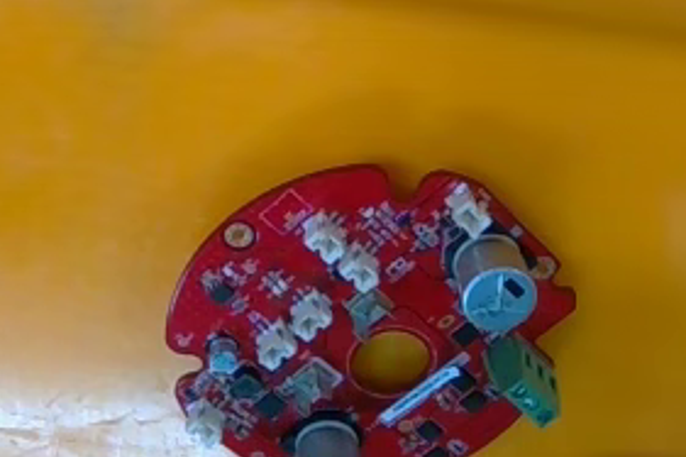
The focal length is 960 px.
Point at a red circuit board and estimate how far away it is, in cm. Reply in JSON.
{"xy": [257, 267], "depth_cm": 21.4}
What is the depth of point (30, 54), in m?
0.215
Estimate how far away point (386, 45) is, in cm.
21.2
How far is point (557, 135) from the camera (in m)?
0.217
